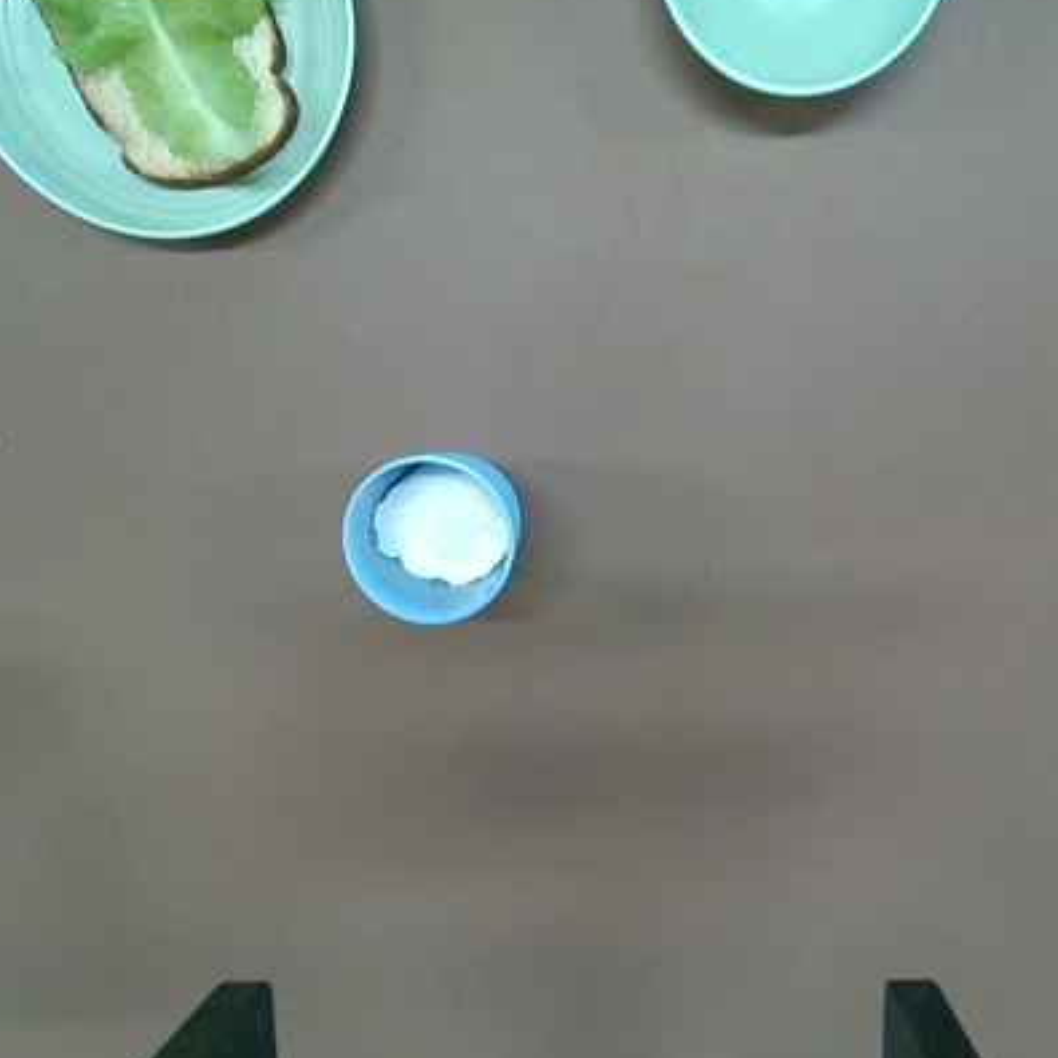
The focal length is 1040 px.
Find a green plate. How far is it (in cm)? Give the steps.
Pixel: (796, 28)
Opposite edges: (681, 28), (922, 28)
Size in the image = 922 − 681 = 241 px
True size ≈ 11.3 cm
Distance from the camera = focal length × true size ÷ size in the image = 1040 × 11.3 ÷ 241 = 48.8 cm
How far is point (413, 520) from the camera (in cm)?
55.9
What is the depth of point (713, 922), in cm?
64.2
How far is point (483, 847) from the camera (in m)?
0.629
